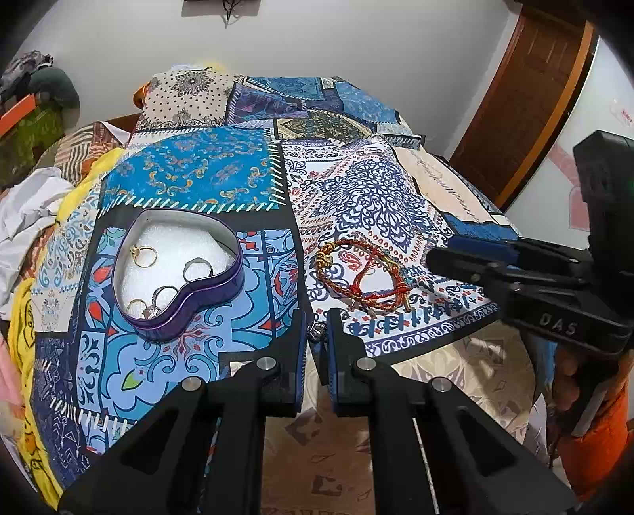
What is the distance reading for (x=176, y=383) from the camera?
0.380ft

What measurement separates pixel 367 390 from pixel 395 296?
9.5 centimetres

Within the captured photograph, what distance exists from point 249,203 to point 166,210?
0.300 feet

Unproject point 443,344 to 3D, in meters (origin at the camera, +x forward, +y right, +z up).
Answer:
(0.124, 0.075, -0.053)

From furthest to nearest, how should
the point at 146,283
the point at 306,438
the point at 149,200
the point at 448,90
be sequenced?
the point at 448,90 > the point at 149,200 > the point at 146,283 > the point at 306,438

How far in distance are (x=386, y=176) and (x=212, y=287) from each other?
0.201 m

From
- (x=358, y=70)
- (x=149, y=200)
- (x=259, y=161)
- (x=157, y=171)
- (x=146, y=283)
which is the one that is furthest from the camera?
(x=358, y=70)

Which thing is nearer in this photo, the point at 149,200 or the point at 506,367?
the point at 506,367

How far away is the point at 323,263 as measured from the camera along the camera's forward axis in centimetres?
16.4

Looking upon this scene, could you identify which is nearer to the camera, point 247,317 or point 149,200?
point 247,317

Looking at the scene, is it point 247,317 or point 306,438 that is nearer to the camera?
point 306,438

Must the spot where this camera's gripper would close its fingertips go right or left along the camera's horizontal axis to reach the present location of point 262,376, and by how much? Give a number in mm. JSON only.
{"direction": "left", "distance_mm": 18}

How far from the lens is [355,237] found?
0.600 ft

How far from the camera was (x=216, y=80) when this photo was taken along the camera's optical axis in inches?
17.82

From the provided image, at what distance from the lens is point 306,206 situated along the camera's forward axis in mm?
250

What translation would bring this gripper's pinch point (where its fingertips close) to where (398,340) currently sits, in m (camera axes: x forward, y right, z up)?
(-0.005, 0.045, -0.013)

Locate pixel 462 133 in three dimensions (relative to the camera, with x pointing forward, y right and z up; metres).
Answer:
(1.742, 1.326, 1.117)

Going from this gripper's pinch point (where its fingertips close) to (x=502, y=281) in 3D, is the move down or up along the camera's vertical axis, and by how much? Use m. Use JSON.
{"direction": "up", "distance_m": 0.021}

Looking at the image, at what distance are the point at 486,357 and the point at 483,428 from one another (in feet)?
0.320

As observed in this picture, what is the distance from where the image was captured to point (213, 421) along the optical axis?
0.061 m

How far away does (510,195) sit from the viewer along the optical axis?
0.951 metres

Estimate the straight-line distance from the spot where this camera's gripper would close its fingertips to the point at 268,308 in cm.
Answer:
5.2

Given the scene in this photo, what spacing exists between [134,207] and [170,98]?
41.5cm

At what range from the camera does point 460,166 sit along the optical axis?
1.833m

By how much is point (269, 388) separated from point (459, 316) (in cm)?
13.5

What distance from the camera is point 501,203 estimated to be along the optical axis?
1013 mm

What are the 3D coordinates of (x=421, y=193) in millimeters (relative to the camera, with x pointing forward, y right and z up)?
(276, 128, 77)
